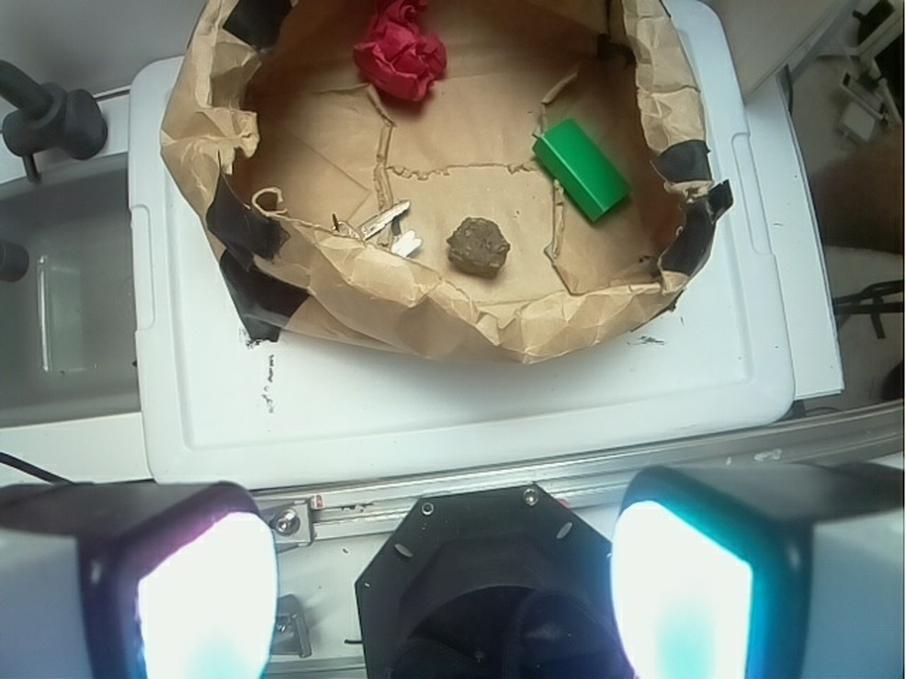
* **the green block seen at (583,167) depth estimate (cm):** 27.7
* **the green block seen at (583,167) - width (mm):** 32
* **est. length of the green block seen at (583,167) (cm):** 6.3
